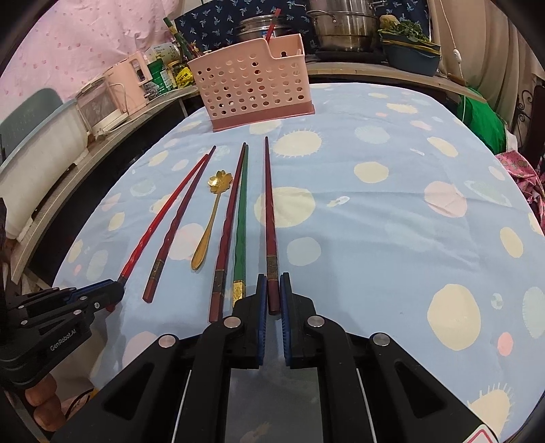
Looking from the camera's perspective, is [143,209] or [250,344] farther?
[143,209]

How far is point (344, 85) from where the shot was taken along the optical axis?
1.395 feet

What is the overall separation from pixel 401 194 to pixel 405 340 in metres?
0.121

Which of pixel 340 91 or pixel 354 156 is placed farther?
pixel 340 91

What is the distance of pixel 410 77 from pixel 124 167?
0.963 metres

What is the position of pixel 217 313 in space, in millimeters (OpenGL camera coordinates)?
(-37, -55, -126)

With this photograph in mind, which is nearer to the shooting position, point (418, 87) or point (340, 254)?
point (340, 254)

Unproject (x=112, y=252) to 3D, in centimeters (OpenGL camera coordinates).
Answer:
(-19.1, -2.8, -19.6)

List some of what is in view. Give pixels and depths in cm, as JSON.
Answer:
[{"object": "dark maroon chopstick", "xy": [269, 211], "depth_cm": 17.7}]

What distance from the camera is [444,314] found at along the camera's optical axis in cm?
9.1

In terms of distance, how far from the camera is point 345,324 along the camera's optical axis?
10.8 cm

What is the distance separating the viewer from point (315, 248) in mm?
147

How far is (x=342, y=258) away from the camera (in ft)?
0.449

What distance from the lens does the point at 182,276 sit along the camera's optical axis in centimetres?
15.5

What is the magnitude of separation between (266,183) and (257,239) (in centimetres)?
6.6

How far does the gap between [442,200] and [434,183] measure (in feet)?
0.081

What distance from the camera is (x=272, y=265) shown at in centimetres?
14.2

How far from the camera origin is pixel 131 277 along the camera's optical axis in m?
0.165
